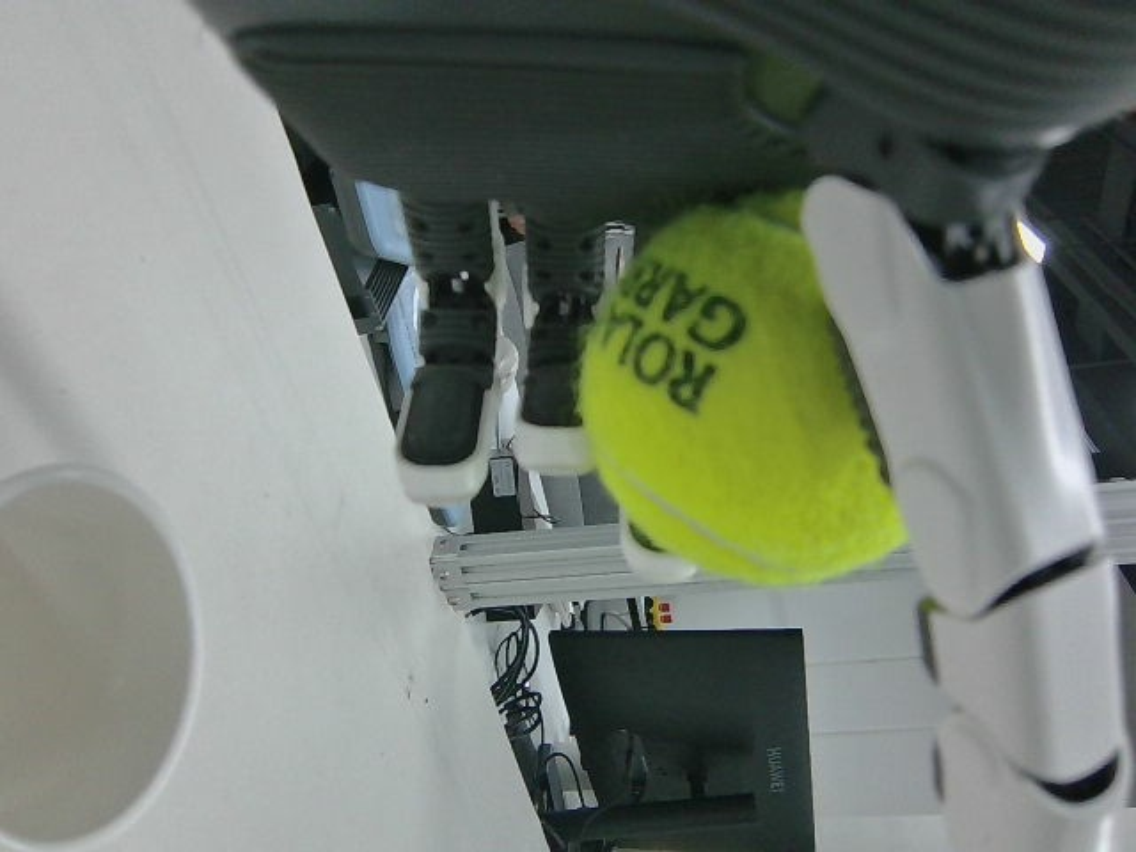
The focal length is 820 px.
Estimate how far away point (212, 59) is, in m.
0.400
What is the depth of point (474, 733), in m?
0.839
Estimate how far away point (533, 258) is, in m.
0.180
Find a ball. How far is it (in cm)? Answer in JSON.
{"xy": [737, 400], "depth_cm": 9.9}
